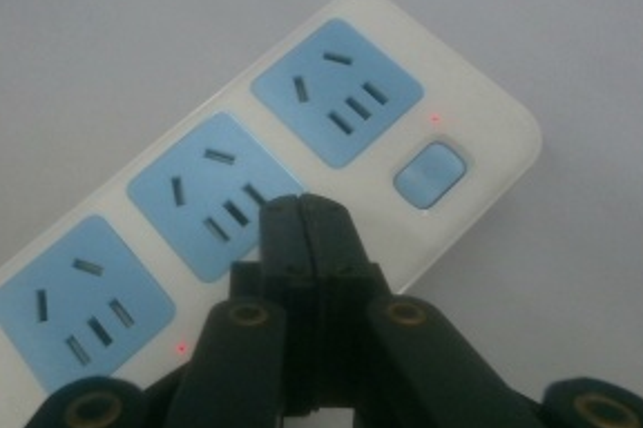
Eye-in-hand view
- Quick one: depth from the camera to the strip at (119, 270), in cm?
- 11.5cm
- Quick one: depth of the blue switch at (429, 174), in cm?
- 12.0cm
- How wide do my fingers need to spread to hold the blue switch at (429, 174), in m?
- 0.011m
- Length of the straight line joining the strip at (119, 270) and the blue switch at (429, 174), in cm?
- 7.9cm
